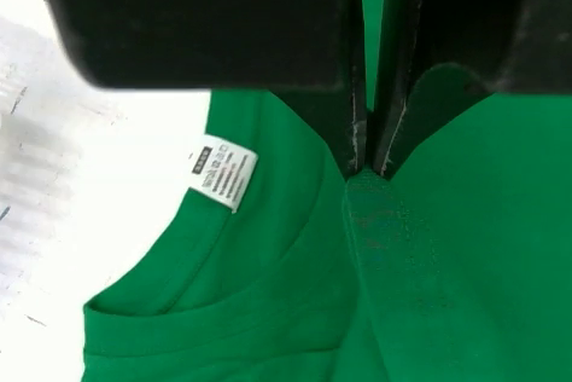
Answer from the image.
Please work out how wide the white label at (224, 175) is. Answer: 2.7 cm
